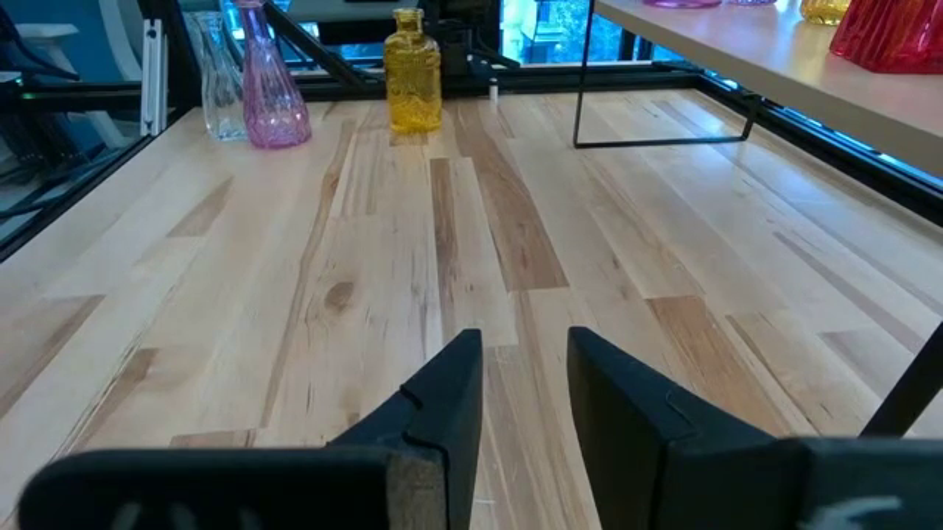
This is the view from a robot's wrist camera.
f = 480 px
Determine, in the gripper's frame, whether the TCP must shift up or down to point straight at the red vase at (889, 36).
Move up.
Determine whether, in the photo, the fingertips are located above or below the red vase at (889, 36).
The fingertips appear below the red vase at (889, 36) in the photo.
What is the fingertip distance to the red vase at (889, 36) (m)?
0.235 meters in a straight line.
